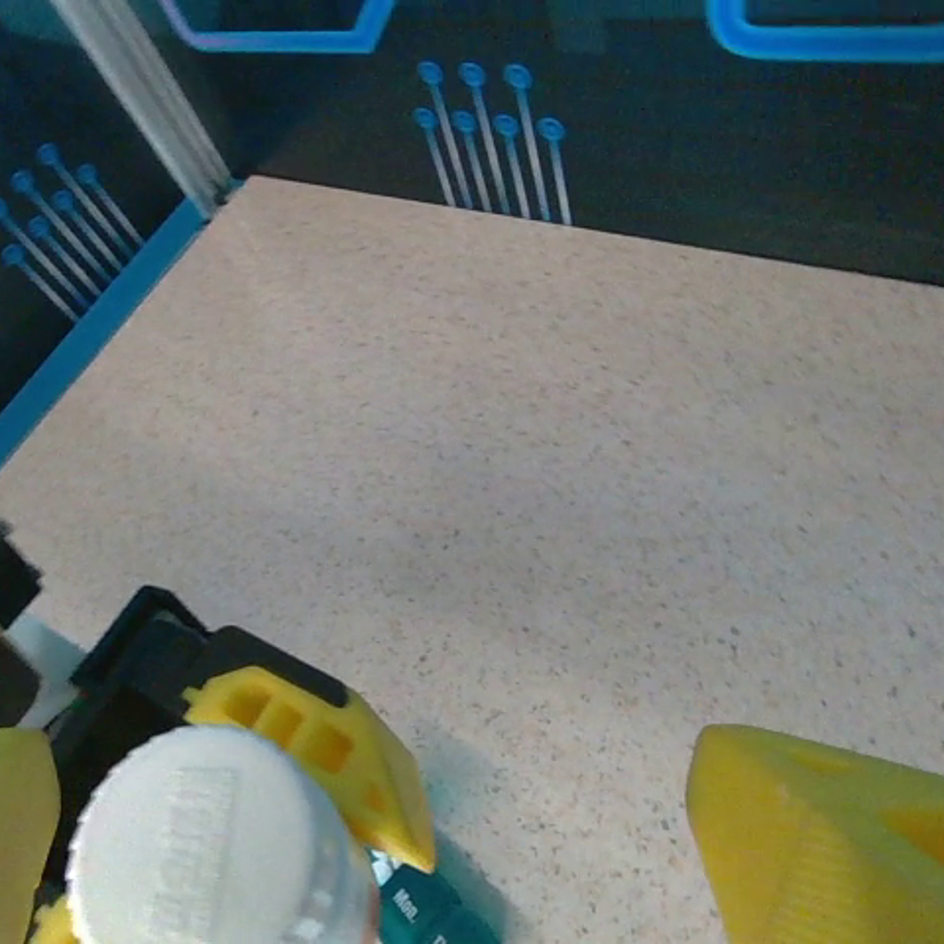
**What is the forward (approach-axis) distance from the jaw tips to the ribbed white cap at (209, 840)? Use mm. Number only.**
14

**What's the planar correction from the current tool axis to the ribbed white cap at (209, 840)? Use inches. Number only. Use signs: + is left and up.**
[1.0, -1.2]

